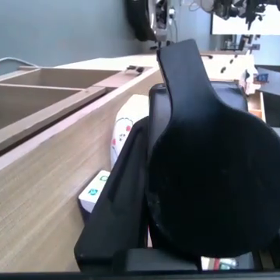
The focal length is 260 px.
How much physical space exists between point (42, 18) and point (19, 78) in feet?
1.36

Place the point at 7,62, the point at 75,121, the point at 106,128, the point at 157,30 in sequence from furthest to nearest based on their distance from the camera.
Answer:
1. the point at 157,30
2. the point at 7,62
3. the point at 106,128
4. the point at 75,121

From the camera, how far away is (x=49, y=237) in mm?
448

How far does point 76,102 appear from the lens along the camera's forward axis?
614 millimetres

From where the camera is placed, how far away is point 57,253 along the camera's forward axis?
47.7cm

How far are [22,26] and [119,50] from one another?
3.186 feet

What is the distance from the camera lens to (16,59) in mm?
1181

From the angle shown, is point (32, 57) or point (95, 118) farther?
point (32, 57)

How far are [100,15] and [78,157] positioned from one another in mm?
1537

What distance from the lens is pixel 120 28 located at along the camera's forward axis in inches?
79.71

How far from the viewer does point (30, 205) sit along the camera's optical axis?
39.7 centimetres

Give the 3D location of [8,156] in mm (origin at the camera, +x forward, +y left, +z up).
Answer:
(367, 178, -22)

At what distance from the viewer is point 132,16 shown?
2074 mm

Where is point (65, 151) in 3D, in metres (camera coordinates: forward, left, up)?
(0.454, 0.127, -0.019)

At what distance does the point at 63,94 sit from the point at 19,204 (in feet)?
1.67

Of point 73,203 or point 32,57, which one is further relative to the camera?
point 32,57

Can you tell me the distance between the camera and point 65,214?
48.3 cm

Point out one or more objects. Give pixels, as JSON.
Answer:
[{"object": "scanner", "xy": [94, 199]}]
